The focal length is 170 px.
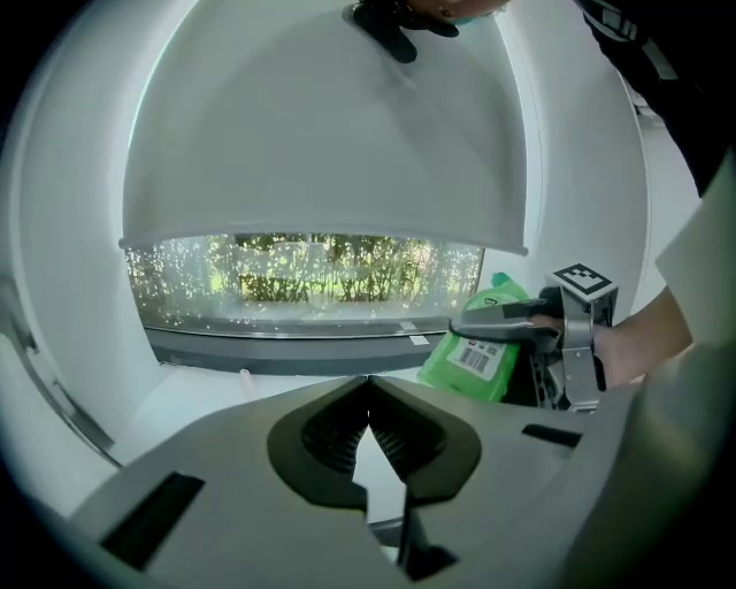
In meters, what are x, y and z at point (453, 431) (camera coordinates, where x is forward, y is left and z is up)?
(0.048, -0.030, -0.049)

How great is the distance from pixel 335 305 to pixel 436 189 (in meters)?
0.34

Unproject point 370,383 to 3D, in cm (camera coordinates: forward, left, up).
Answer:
(9.7, -0.2, -5.4)

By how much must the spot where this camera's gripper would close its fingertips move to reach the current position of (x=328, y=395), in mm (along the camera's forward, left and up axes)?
(-31, 28, 2)

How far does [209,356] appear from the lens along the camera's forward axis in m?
0.30

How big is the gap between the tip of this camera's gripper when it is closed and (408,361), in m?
0.30

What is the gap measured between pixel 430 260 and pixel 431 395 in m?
0.41

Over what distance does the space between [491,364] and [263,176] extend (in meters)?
0.31

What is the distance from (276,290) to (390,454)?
41.0 cm

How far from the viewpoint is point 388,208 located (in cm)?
19.2

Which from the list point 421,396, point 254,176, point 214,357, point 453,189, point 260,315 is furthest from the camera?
point 260,315

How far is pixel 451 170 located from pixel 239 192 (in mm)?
263

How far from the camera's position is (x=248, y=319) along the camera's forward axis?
40.7 cm

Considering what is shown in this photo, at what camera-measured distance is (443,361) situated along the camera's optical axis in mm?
166

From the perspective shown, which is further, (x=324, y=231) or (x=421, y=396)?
(x=324, y=231)

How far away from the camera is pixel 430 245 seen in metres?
0.42

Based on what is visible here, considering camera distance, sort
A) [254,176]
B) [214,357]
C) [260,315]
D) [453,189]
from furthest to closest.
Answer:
[260,315], [214,357], [453,189], [254,176]

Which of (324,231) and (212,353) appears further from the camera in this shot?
(212,353)

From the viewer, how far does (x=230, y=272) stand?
0.37 metres

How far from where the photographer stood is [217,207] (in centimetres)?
15.3

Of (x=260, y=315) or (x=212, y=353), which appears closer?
(x=212, y=353)

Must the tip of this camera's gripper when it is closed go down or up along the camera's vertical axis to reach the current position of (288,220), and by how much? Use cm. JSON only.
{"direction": "up", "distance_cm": 13.5}

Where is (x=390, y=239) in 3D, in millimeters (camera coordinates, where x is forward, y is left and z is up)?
(405, -54, 130)

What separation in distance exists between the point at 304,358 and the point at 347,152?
0.36 metres

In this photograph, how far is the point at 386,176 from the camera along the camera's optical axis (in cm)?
18.0

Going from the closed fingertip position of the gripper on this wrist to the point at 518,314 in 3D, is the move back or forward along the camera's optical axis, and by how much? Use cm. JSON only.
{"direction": "forward", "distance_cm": 2.8}

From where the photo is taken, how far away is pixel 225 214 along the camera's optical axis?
157mm
